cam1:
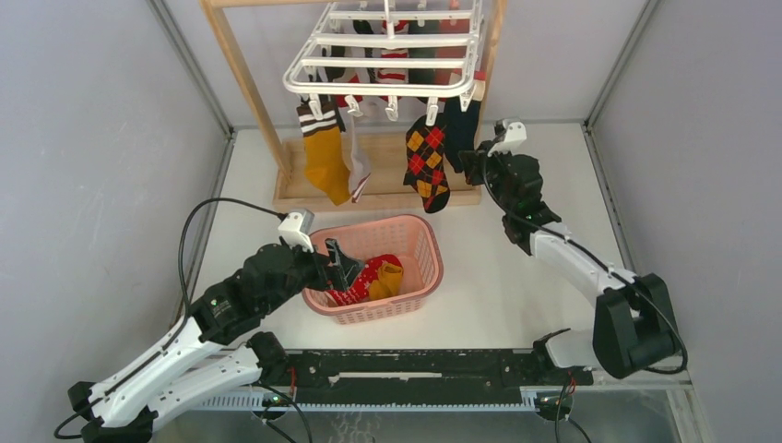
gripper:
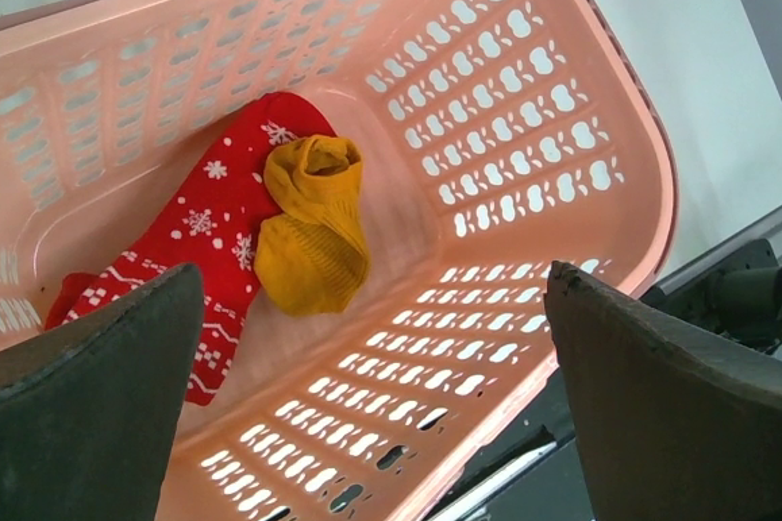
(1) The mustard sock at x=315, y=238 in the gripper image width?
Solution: 6.0 centimeters.
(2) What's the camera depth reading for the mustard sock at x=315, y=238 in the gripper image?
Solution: 34.5 centimeters.
